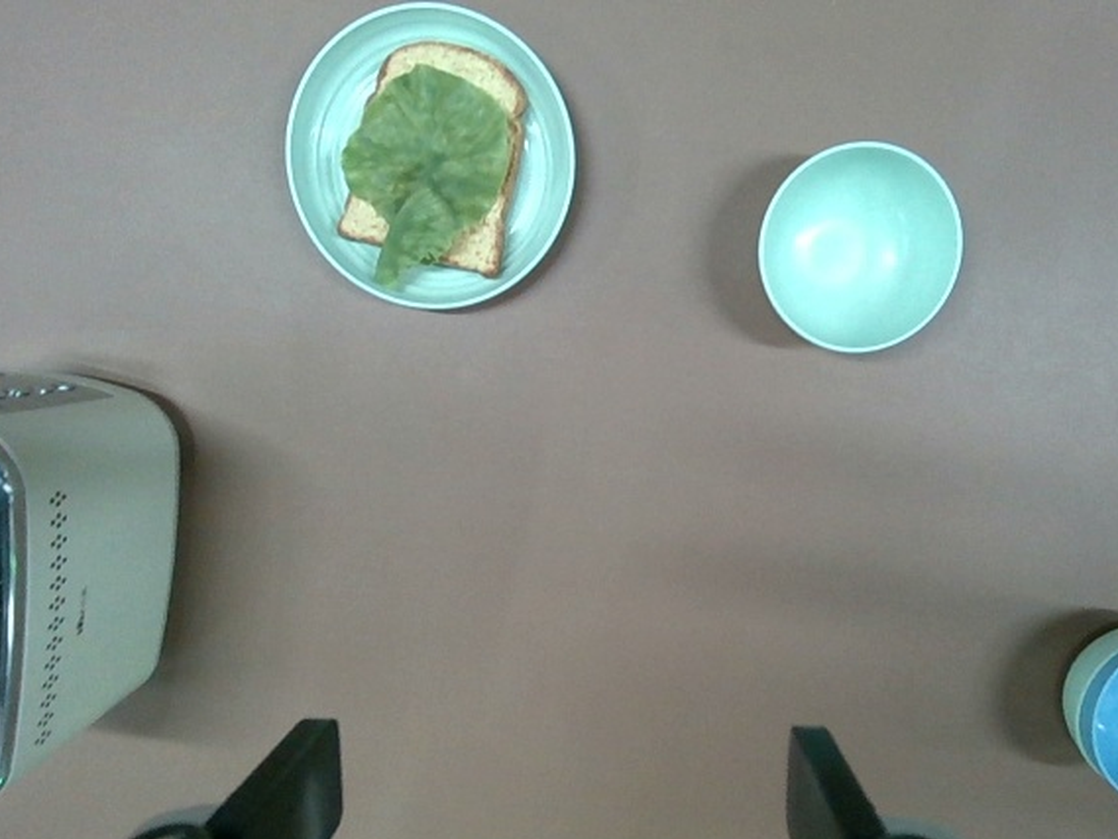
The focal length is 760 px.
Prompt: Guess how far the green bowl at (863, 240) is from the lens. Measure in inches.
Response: The green bowl at (863, 240) sits about 21.3 in away.

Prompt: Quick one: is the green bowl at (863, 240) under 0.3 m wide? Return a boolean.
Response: true

